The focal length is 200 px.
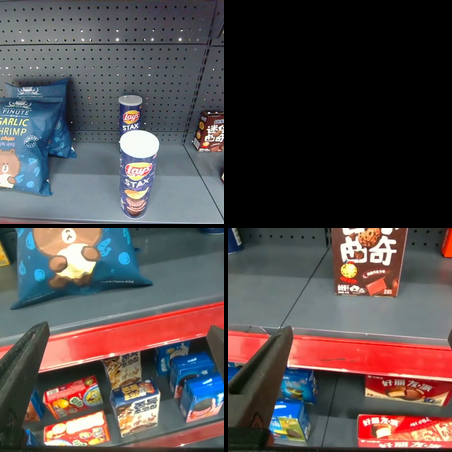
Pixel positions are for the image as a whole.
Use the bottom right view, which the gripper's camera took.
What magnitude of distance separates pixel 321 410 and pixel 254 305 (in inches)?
17.20

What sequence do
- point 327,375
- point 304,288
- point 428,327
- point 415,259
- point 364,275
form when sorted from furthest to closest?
1. point 327,375
2. point 415,259
3. point 304,288
4. point 364,275
5. point 428,327

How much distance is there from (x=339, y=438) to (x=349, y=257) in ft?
1.60

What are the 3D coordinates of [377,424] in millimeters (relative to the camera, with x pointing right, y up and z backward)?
(91, -203, -479)

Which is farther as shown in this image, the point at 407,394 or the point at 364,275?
the point at 407,394

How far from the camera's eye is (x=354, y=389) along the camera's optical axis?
687 millimetres

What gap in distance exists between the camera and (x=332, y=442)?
0.56m

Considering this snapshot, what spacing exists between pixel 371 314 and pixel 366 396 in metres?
0.46

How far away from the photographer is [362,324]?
25.1 cm

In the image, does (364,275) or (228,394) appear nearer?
(228,394)

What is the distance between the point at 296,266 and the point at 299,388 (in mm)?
359

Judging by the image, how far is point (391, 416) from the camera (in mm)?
490

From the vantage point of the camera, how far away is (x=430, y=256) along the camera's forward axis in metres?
0.42

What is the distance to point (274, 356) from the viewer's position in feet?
0.32

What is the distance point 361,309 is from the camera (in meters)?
0.28

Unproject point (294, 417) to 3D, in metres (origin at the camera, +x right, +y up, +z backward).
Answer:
(-0.106, -0.186, -0.490)

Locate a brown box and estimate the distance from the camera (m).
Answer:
[369,259], 0.266 m

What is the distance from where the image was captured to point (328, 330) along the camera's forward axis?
9.71 inches
